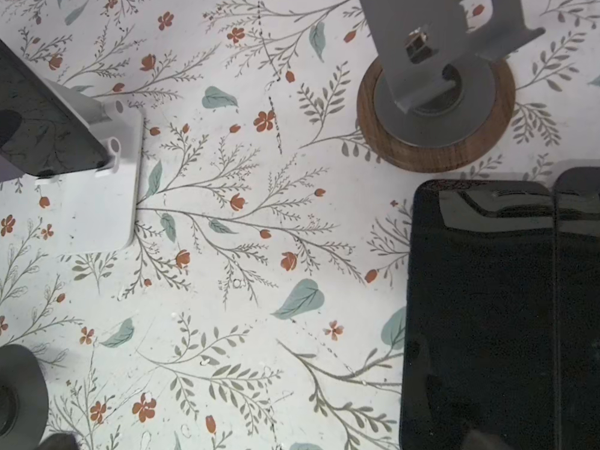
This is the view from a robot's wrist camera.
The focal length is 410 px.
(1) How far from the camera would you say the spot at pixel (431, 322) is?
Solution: Approximately 22.3 centimetres.
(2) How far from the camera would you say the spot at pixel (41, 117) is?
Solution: Approximately 23.3 centimetres.
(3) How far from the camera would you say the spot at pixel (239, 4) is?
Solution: Approximately 33.0 centimetres.
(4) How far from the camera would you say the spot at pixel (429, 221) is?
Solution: Approximately 23.8 centimetres.
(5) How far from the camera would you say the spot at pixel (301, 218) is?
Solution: Approximately 26.5 centimetres.
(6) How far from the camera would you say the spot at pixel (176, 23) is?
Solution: Approximately 34.2 centimetres.
